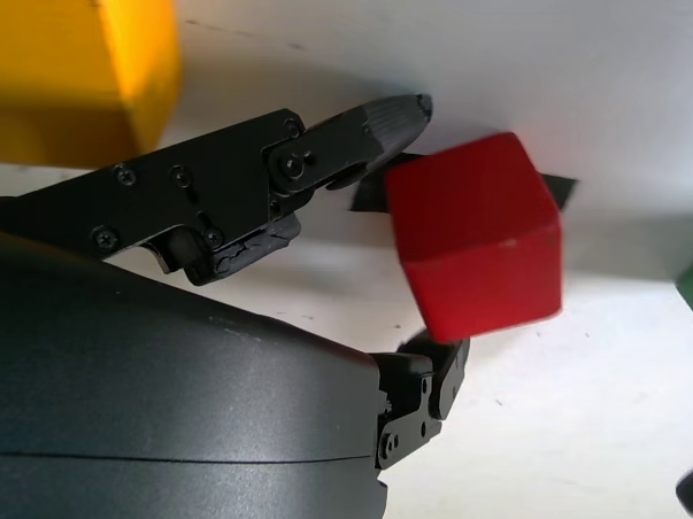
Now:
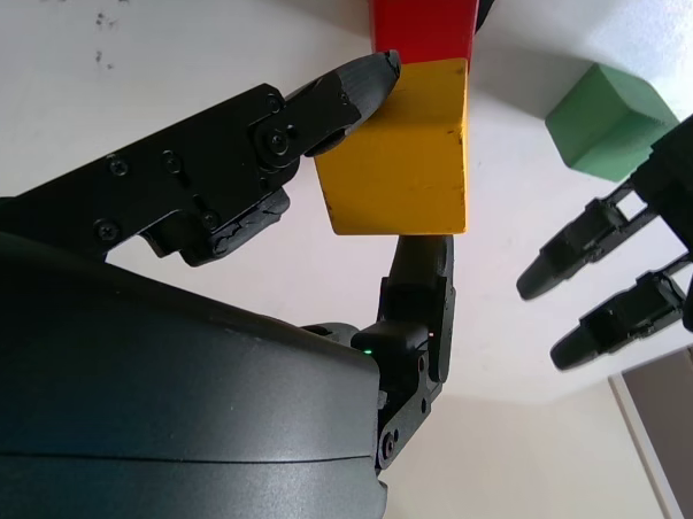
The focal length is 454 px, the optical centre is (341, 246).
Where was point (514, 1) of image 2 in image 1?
[605, 178]
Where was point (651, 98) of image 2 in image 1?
out of view
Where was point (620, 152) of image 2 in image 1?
out of view
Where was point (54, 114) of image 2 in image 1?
hidden
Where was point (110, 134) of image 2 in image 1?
hidden
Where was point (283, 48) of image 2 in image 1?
[308, 277]
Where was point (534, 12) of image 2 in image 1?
[641, 181]
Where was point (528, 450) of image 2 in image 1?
out of view
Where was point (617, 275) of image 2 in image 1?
out of view
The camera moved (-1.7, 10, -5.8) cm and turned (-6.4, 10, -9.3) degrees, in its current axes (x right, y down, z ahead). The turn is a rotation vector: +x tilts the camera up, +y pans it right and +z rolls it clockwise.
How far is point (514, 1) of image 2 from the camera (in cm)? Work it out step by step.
Same point in image 1: (605, 178)
Lens distortion: small
Without the rotation = (605, 178) rotated by (6.4, -10, 9.3) degrees = (522, 168)
Shift in y = 168 - 1 = 167 px
Pixels from centre = 168 - 246 = -78 px
Depth = (focal length * move down - pixels from centre * move ahead) / shift = (454 * 10 - (-78) * (-5.8)) / 167 = (4540 - 452.4) / 167 = 4087.6 / 167 = 24.5 cm
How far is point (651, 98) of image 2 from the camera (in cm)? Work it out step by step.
Same point in image 1: out of view, so can't triangulate
Depth ≈ 26.9 cm
